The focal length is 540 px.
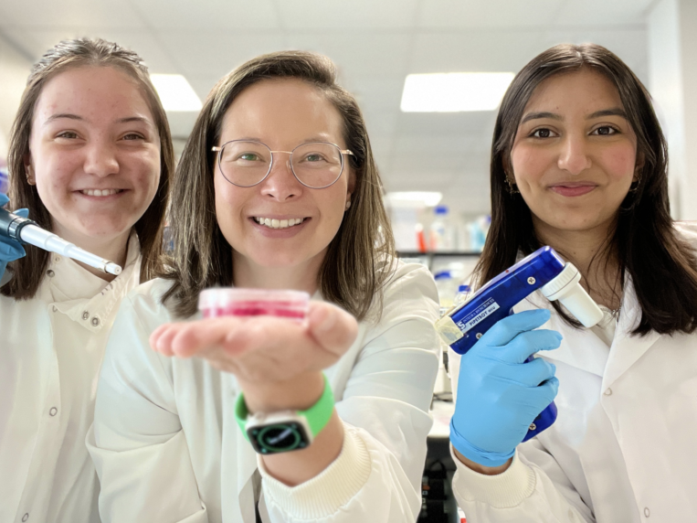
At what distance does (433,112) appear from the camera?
514 centimetres

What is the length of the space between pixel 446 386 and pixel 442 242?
2.51 metres

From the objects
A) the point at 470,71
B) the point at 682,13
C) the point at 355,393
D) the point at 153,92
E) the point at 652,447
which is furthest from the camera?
the point at 470,71

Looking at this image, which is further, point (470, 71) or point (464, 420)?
point (470, 71)

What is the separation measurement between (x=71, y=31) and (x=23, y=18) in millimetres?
299

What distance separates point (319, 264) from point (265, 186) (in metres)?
0.21

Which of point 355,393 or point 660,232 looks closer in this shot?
point 355,393

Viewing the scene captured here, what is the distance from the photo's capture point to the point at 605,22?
3621 mm

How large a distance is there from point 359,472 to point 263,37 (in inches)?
146

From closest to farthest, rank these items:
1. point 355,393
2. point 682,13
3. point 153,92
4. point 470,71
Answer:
point 355,393
point 153,92
point 682,13
point 470,71

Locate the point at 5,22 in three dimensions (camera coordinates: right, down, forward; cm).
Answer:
(-232, -162, 371)

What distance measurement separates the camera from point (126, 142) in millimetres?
1205

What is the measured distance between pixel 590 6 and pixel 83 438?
368cm

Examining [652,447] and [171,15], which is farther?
[171,15]

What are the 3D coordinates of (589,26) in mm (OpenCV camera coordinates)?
(1641, -1594, 3667)

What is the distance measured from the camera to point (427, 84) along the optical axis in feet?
14.9

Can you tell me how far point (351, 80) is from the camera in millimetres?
4438

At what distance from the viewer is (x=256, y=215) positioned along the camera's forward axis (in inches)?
36.1

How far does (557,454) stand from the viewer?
1.13m

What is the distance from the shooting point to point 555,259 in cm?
78

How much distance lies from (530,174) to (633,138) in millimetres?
227

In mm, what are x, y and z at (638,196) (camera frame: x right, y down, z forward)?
(641, -145, 1191)

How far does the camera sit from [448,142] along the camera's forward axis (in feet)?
19.8
